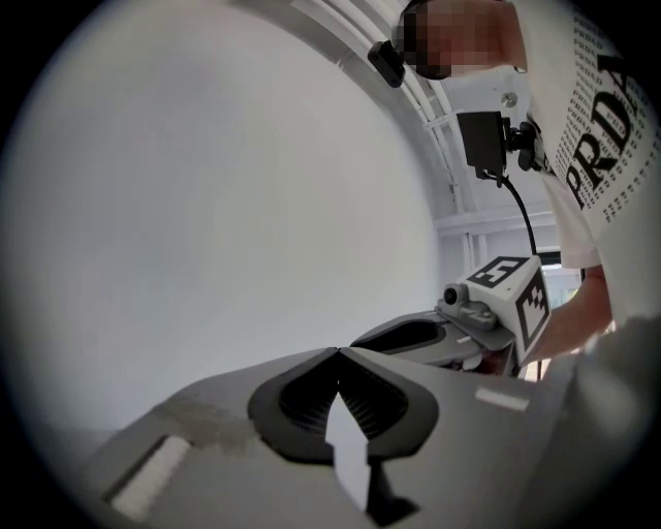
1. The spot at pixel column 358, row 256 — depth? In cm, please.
About 66.4 cm
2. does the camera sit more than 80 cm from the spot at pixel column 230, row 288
No
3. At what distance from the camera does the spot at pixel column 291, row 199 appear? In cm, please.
About 46.9 cm
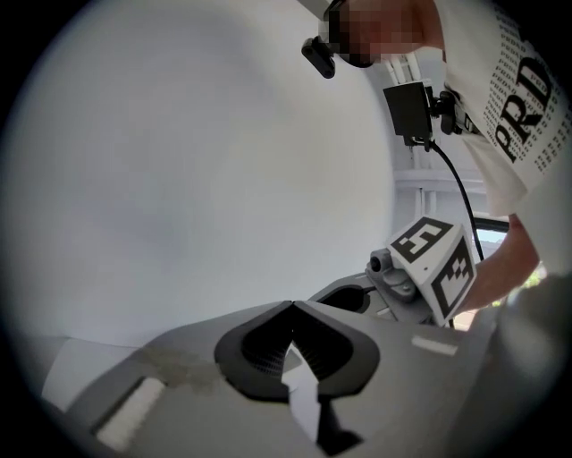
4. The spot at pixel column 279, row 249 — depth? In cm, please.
About 38.0 cm
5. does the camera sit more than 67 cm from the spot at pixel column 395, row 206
Yes
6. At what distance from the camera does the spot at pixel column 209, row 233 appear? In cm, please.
About 26.3 cm
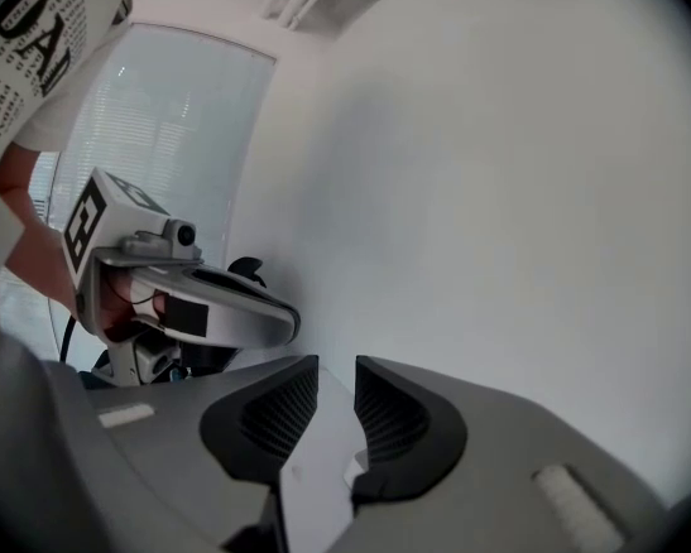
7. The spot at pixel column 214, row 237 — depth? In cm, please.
About 101.4 cm
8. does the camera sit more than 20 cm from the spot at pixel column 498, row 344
Yes
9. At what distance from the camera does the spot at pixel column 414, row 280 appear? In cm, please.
About 44.6 cm
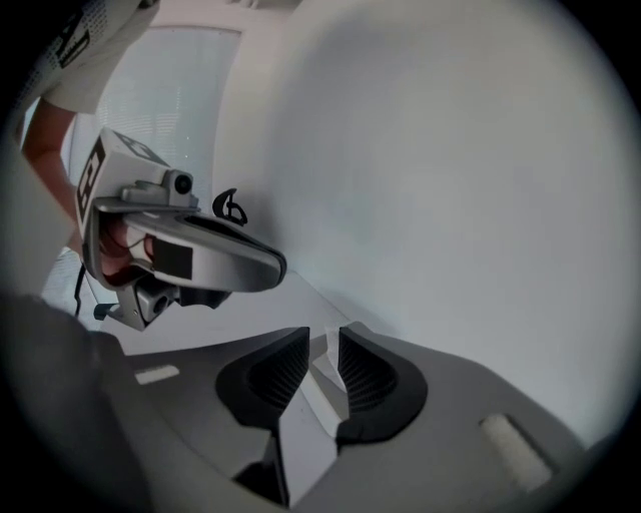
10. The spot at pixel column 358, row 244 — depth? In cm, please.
About 33.2 cm
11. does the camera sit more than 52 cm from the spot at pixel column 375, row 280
No
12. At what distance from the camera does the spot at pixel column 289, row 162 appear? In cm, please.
About 48.5 cm
